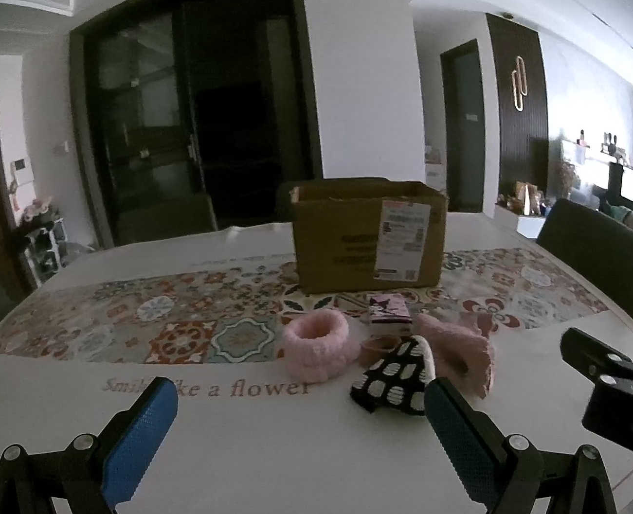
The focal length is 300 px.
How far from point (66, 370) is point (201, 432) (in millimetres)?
282

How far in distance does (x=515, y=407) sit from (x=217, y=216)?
184.2 centimetres

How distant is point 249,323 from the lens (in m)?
0.415

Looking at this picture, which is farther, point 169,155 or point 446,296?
point 169,155

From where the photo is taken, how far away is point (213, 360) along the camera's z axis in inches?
13.53

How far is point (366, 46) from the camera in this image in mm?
1343

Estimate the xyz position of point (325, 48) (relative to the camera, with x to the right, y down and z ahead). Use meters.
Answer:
(0.063, -1.142, 1.340)

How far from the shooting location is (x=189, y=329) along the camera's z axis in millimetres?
409

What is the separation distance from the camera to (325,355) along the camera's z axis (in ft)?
0.944

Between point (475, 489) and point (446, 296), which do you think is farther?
point (446, 296)

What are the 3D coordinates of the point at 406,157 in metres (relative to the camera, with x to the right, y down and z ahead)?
(0.511, -0.580, 1.602)

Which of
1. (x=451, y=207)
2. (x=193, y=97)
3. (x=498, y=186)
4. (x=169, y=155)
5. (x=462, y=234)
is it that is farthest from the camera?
(x=451, y=207)

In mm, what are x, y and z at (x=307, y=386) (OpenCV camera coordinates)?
(-9, 137, 299)

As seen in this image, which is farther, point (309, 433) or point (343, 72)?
point (343, 72)

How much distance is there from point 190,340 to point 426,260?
37.4 cm

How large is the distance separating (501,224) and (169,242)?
0.997m

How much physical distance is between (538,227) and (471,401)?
263.2cm

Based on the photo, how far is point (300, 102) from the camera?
159.7 centimetres

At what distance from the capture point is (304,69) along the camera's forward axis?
54.58 inches

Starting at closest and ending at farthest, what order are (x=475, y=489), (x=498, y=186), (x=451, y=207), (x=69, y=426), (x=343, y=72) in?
(x=475, y=489) → (x=69, y=426) → (x=343, y=72) → (x=498, y=186) → (x=451, y=207)

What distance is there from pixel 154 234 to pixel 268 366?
30.16 inches

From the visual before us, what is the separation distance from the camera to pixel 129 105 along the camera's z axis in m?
1.472

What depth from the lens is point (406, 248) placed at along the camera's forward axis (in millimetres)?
442
